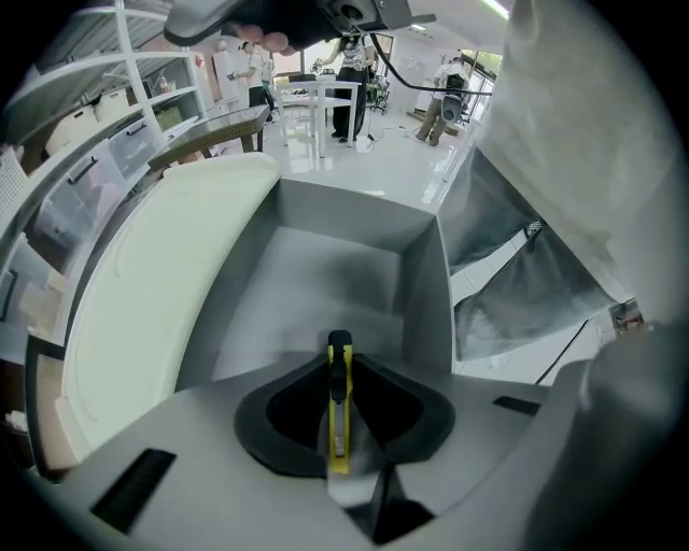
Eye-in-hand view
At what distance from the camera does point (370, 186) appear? 133 cm or so.
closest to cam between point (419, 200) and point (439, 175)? I'd say point (419, 200).
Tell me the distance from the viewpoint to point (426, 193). Looks like 139 cm.
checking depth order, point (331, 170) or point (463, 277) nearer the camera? Point (463, 277) is nearer the lens.
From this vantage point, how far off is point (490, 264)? Looks like 105 cm.
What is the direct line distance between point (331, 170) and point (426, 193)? About 96 cm, straight-line.
